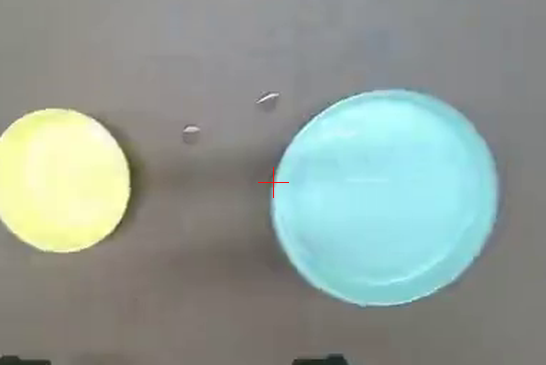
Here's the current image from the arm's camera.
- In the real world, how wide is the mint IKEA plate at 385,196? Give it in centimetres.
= 18.7
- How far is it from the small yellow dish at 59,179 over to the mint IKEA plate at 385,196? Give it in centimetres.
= 28.6
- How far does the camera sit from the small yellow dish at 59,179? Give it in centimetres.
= 49.2
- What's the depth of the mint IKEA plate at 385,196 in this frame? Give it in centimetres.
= 47.6
